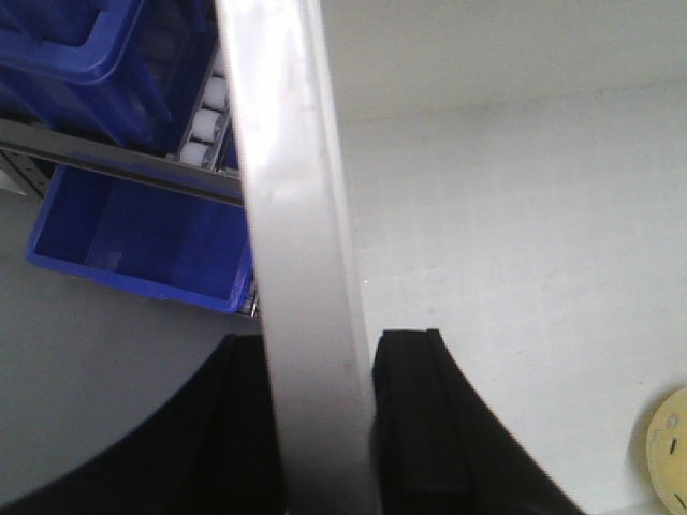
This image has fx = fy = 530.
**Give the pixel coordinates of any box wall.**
(291, 193)

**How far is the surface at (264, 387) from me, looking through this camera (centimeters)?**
Along the camera's viewing axis, the surface at (264, 387) is 9.1 cm out.

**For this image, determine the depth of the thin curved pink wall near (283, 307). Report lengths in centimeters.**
There isn't a thin curved pink wall in this view.

